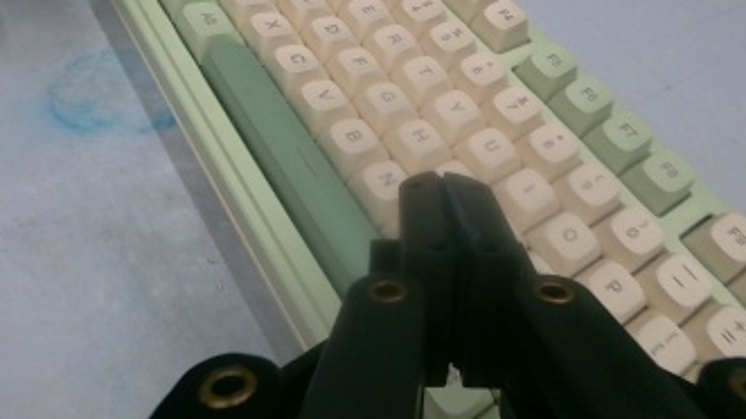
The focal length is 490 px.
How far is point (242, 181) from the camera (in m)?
0.147
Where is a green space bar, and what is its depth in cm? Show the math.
Pixel: (332, 224)
Endpoints: (266, 177), (317, 145)
Apparent span = sqrt((317 - 266)^2 + (177 - 145)^2) = 60 px
Actual span: about 1.8 cm
Distance from the camera = focal length * actual span / apparent span = 490 * 1.8 / 60 = 14.7 cm
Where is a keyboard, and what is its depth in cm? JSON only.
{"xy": [357, 70], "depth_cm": 16.9}
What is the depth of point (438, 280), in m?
0.079
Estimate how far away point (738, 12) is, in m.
0.319
